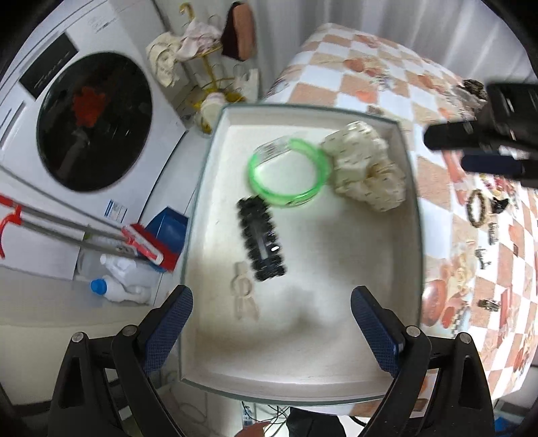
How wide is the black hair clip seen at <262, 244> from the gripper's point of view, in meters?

approx. 0.029 meters

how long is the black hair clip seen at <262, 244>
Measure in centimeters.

approx. 7.8 centimeters

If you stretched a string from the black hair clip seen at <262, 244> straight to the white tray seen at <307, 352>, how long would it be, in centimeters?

approx. 11.1 centimeters

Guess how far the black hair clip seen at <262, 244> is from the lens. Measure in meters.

approx. 0.187 meters

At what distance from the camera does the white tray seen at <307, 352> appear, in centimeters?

approx. 16.6 centimeters

